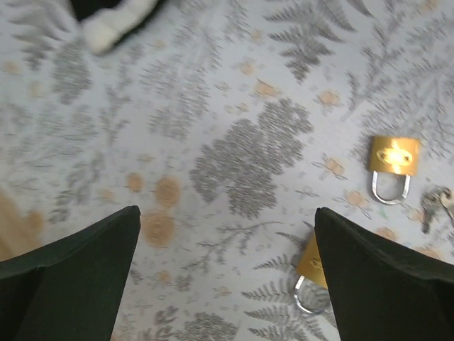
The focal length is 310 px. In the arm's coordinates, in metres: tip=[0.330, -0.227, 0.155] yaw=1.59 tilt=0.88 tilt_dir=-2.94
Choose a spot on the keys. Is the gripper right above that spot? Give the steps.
Keys: pixel (450, 198)
Going straight down, the gripper lands at: (262, 191)
Offset right in the image ≈ 0.159 m
Offset up in the image ≈ -0.004 m
Image right, in the arm's axes = (cos(yaw), sin(yaw)) = (cos(1.59), sin(1.59)) = (-0.019, 1.000)
Image up, in the arm's axes = (-sin(yaw), cos(yaw)) = (-1.000, -0.019)
Move = offset right × image right + offset up × image up = 0.159 × (-0.019, 1.000) + (-0.004) × (-1.000, -0.019) = (0.001, 0.159) m
New position = tip + move = (0.330, -0.227) + (0.001, 0.159) = (0.331, -0.068) m
Distance to move = √(0.001² + 0.159²) = 0.159 m
Lined up (within 0.02 m)? 0.159 ≥ 0.02, so no
